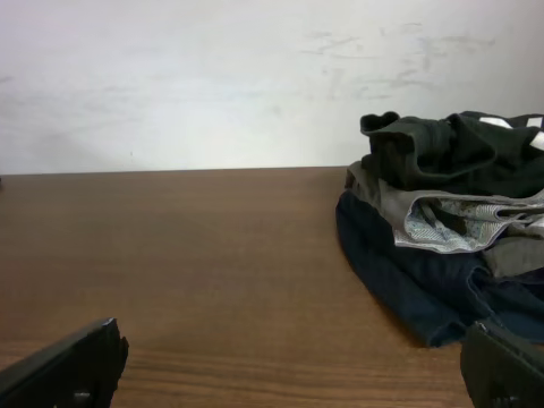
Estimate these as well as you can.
In this image, the depth of the white wall located at <217, 79> is roughly 58.1 cm.
The distance from the camera to point <110, 142> is 65.9 cm.
Of point <81, 245> and point <415, 287>, the more remote from the camera is point <81, 245>.
The actual distance between the white wall located at <217, 79> and point <373, 49> is close to 24.2 cm.
The scene depth at point <373, 49> is 52.5 cm.
Straight-line distance, point <415, 287> to point <81, 245>: 40.1 cm.
